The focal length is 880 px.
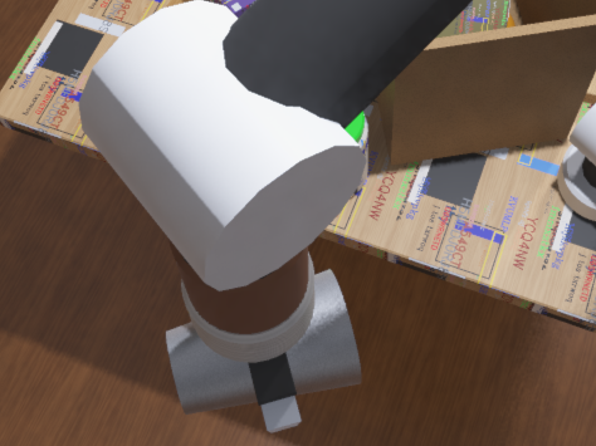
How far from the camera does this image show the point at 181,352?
0.530 metres

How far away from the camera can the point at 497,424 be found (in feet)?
4.996

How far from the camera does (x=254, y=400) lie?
542 millimetres

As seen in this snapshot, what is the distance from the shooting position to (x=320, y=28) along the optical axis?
0.287m

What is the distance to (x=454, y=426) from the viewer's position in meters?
1.527

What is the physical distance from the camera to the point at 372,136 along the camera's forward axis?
98.4cm

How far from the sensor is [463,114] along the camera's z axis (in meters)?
0.884

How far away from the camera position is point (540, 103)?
88.4 cm

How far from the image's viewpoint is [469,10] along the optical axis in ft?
3.000
